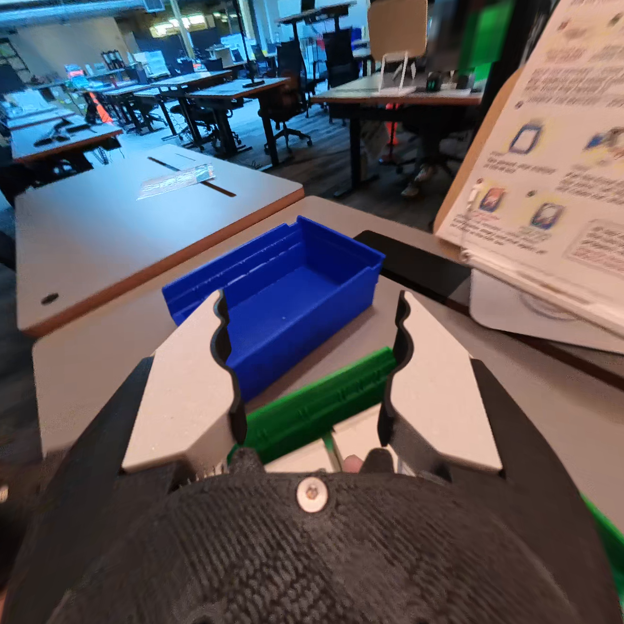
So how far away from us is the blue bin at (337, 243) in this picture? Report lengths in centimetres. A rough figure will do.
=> Depth: 46 centimetres.
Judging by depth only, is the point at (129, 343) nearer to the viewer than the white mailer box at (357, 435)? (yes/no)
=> No
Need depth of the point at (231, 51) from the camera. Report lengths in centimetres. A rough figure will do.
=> Somewhere near 485 centimetres.
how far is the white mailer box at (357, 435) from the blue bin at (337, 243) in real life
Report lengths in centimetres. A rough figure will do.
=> Around 31 centimetres, point to point.
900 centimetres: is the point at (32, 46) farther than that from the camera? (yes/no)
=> No
